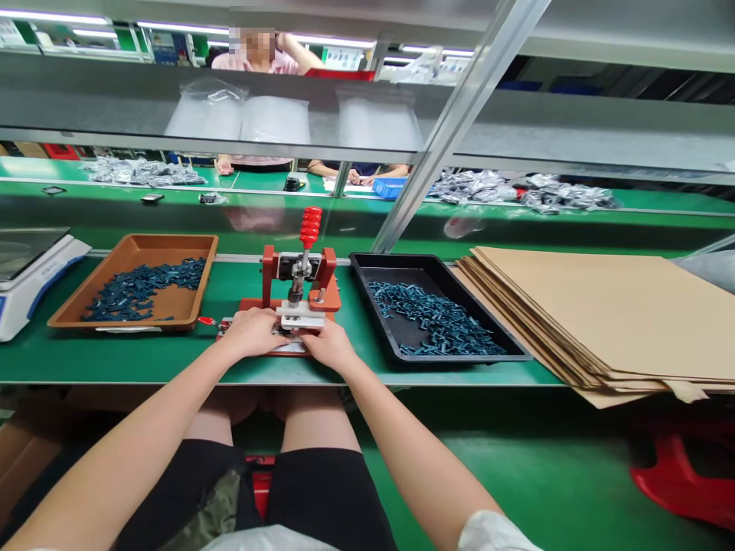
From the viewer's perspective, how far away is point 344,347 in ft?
1.311

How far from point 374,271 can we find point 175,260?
0.574 meters

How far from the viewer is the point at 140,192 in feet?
3.086

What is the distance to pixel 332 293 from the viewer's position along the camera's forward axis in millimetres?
412

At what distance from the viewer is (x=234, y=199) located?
1.349m

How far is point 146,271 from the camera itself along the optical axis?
17.95 inches

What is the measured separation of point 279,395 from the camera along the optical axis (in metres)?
0.843

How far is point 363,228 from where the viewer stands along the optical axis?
1733mm

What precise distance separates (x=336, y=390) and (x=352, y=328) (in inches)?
7.94

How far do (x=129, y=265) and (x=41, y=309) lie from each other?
0.211 m

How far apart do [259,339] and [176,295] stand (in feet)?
0.964

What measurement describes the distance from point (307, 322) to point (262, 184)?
1.387 metres

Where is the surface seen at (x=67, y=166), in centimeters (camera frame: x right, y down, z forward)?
(-415.7, -211.9, 224.9)

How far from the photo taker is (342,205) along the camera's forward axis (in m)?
1.192

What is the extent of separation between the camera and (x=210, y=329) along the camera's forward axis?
16.29 inches

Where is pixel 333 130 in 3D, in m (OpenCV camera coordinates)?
(-0.069, -0.403, 0.508)

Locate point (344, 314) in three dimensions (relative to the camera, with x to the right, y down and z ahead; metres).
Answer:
(-0.053, 0.121, 0.578)
